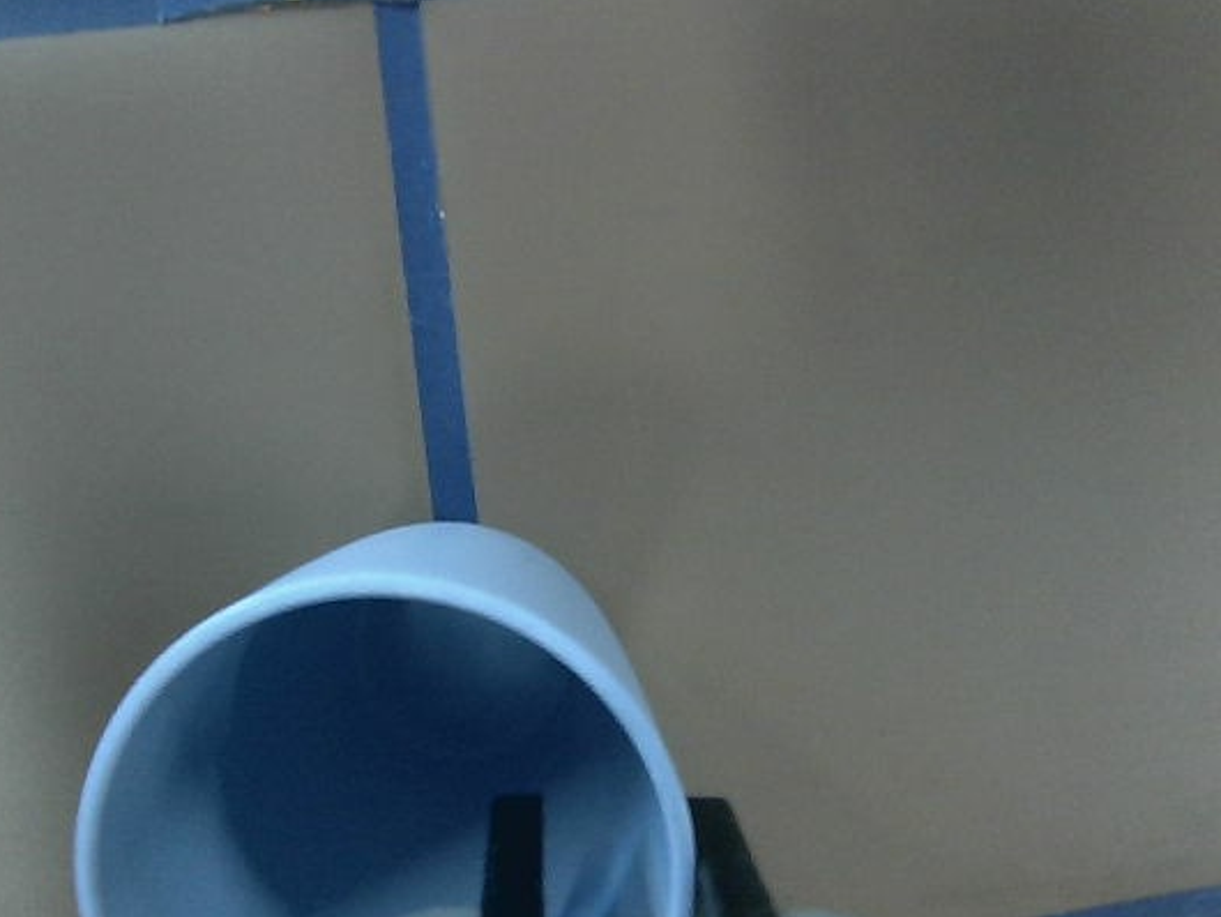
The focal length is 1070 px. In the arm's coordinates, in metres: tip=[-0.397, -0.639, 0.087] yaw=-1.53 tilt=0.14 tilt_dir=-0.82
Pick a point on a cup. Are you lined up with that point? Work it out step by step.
Cup: pixel (298, 772)
Going straight down, the gripper lands at: (573, 787)
Gap right in the picture: about -0.051 m
Gap up in the picture: about 0.005 m
Picture right, in the arm's axes = (cos(yaw), sin(yaw)) = (cos(-1.53), sin(-1.53)) = (0.041, -0.999)
Picture up, in the arm's axes = (-sin(yaw), cos(yaw)) = (0.999, 0.041)
Move = gap right * picture right + gap up * picture up = -0.051 * (0.041, -0.999) + 0.005 * (0.999, 0.041) = (0.003, 0.051) m
Goal = tip + move = (-0.397, -0.639) + (0.003, 0.051) = (-0.394, -0.588) m
Distance to move = sqrt(0.003^2 + 0.051^2) = 0.051 m
Lined up (within 0.02 m)? 0.051 >= 0.02, so no
